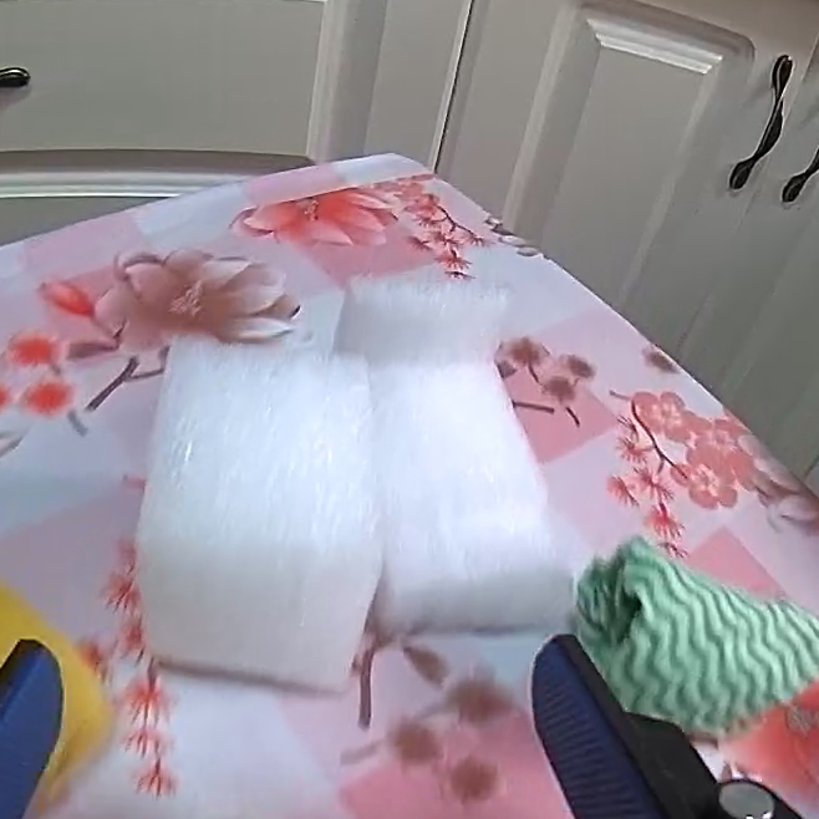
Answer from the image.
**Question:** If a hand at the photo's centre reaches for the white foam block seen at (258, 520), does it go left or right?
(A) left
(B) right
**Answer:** A

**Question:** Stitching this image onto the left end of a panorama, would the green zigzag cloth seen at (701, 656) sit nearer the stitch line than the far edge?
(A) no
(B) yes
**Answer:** B

